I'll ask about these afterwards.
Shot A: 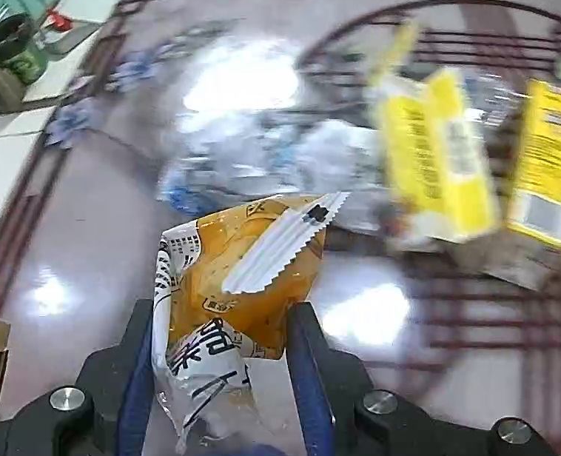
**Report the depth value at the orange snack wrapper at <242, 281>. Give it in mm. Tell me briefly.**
Roughly 107 mm.

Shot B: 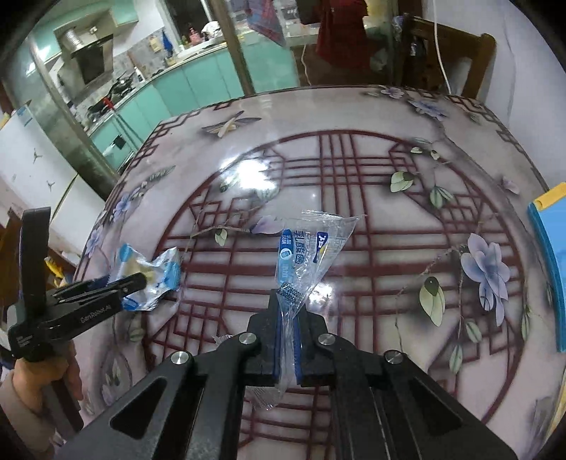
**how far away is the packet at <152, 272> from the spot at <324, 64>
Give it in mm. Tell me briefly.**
My estimate is 928 mm.

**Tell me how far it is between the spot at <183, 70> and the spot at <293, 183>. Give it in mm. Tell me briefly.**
That's roughly 2561 mm.

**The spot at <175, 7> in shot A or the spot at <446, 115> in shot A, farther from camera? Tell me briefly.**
The spot at <175, 7> in shot A is further away.

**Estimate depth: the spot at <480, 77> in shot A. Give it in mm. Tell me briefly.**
About 364 mm from the camera.

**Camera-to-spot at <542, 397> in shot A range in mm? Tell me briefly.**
It's roughly 231 mm from the lens.

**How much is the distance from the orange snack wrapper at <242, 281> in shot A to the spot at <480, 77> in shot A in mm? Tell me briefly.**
roughly 350 mm

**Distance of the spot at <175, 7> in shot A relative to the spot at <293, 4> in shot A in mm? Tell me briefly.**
Around 147 mm, point to point.

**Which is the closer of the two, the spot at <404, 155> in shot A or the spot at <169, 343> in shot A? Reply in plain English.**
The spot at <169, 343> in shot A, by the look of it.

